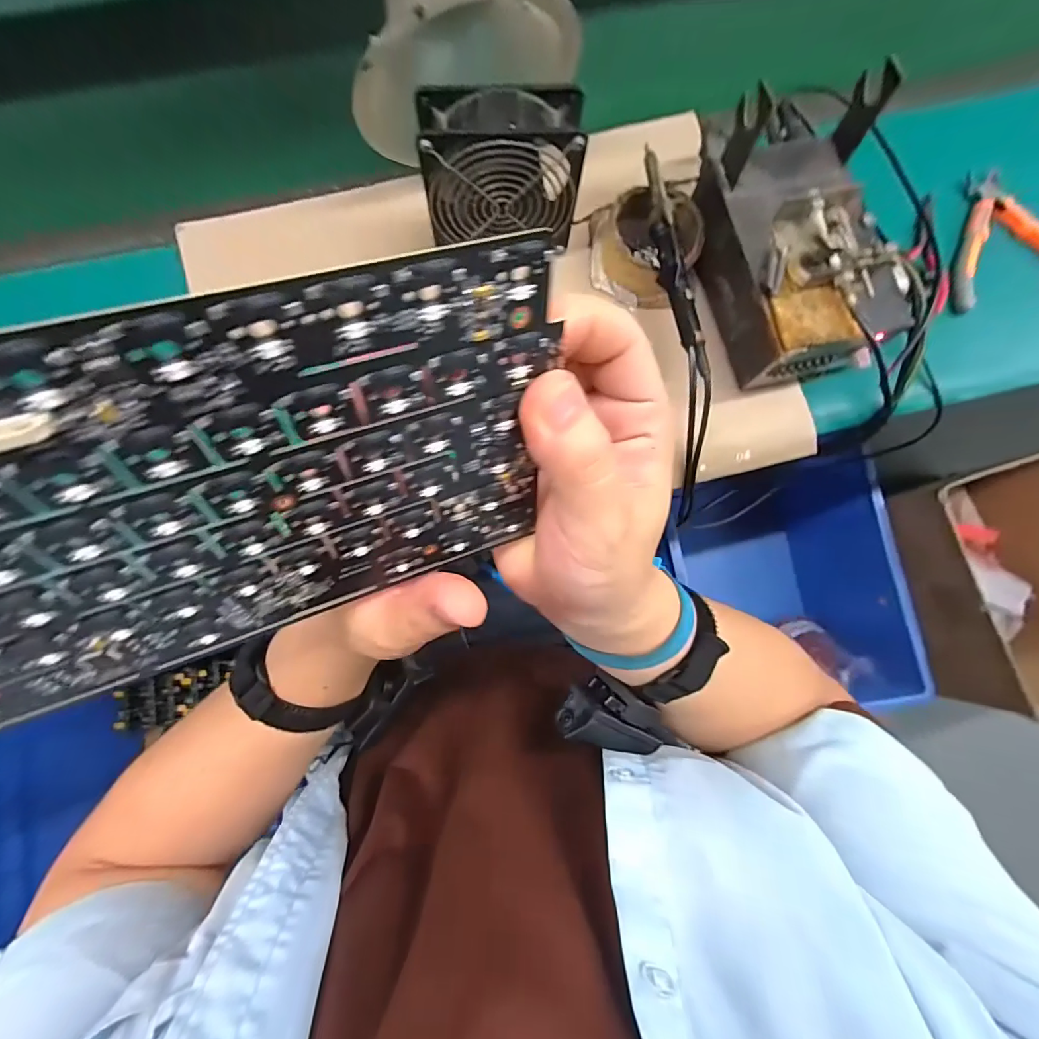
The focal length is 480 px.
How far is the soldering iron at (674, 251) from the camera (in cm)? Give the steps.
Opposite edges: (646, 147), (697, 378)
Physical size across the line of sight ≈ 19.3 cm
Apparent size = √((697 - 646)² + (378 - 147)²) = 237 px
Distance = focal length · physical size / apparent size = 480 · 19.3 / 237 = 39.1 cm
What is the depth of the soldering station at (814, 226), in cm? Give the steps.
Opposite edges: (760, 81), (777, 386)
Physical size across the line of sight ≈ 24.8 cm
Apparent size = √((777 - 760)² + (386 - 81)²) = 305 px
Distance = focal length · physical size / apparent size = 480 · 24.8 / 305 = 39.0 cm
